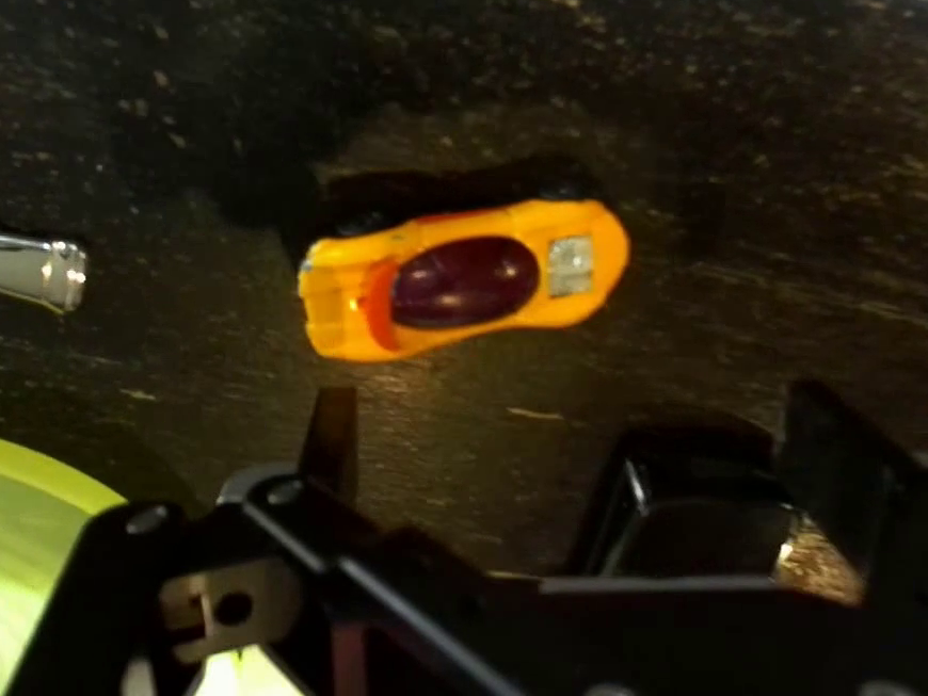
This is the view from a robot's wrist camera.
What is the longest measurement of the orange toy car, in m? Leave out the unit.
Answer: 0.075
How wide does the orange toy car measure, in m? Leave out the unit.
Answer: 0.027
